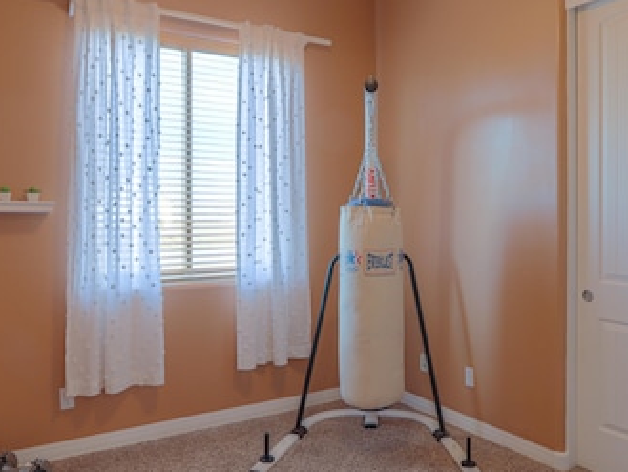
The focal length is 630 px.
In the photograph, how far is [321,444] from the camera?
3.45 m

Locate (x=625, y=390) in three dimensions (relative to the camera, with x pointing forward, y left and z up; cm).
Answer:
(280, -145, -72)

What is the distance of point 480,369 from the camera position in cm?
353

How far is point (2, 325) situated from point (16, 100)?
109 cm

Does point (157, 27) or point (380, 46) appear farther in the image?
point (380, 46)

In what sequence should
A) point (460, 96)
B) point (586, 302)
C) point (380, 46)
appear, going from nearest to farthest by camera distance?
point (586, 302), point (460, 96), point (380, 46)

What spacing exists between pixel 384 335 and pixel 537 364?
80 cm

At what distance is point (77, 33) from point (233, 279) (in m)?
1.57

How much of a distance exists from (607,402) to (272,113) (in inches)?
94.9

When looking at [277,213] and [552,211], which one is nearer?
[552,211]

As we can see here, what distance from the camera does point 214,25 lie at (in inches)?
143

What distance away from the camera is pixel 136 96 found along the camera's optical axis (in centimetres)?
339

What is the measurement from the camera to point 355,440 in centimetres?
350

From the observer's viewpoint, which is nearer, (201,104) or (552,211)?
(552,211)

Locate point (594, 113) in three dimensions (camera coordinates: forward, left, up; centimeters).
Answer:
(291, -136, 59)

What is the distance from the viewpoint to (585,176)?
2.98 meters

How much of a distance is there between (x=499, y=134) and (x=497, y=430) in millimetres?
1630

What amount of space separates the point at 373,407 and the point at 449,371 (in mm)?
706

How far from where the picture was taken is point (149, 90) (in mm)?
3414

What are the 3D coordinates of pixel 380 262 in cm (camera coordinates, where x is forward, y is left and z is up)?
(327, -36, -14)

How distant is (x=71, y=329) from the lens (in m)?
3.27

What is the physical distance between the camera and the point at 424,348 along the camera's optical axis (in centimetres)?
363

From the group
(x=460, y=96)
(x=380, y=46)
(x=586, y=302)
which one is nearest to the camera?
(x=586, y=302)
